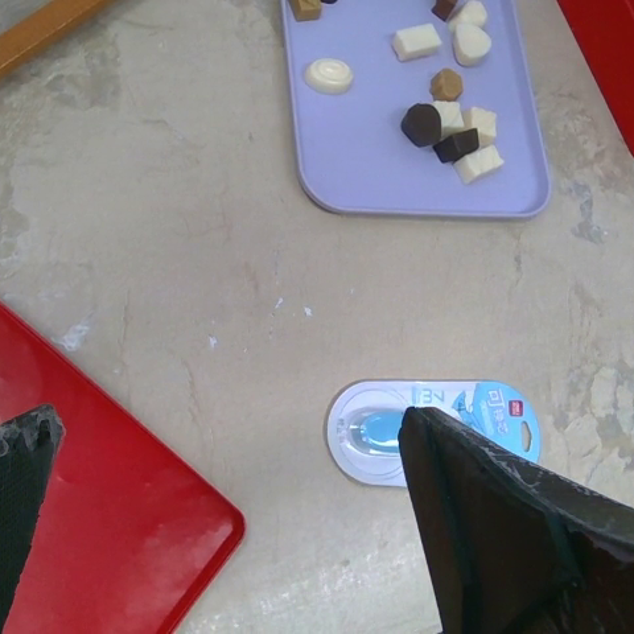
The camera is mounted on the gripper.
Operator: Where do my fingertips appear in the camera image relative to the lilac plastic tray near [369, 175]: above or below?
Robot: below
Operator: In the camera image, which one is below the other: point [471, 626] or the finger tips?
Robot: point [471, 626]
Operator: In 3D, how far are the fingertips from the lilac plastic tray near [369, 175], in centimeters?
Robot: around 32.8 centimeters
